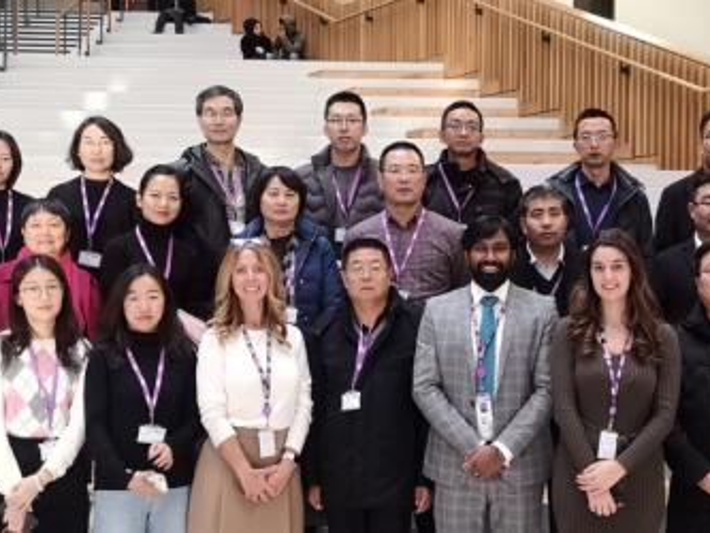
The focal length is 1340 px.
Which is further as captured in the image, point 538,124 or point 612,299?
point 538,124

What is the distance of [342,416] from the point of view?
384 cm

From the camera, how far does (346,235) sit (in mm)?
4633

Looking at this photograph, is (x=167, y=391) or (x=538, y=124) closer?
(x=167, y=391)

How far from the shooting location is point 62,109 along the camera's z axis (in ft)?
32.7

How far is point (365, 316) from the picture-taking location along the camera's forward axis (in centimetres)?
392

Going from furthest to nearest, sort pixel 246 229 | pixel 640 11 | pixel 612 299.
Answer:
pixel 640 11
pixel 246 229
pixel 612 299

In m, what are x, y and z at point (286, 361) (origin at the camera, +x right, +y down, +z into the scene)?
(-0.19, 0.27, 3.79)

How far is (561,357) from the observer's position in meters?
3.69

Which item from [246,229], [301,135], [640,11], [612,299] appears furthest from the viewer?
[640,11]

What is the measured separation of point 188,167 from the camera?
16.1ft

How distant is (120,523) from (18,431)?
375 mm

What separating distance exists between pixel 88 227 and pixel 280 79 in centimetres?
692

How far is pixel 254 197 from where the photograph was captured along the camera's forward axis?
4426 millimetres

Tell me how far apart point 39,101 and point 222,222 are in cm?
583

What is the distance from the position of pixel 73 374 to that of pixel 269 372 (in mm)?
538

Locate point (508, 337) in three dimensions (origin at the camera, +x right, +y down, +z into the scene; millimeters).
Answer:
(437, 203, 3804)

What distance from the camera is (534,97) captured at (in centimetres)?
1078

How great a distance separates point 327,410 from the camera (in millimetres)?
3869

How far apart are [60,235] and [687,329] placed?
1889 millimetres

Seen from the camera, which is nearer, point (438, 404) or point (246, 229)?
point (438, 404)

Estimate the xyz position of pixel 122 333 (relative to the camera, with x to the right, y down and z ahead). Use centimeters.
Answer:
(-64, 19, 378)

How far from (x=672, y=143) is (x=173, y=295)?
6244 millimetres
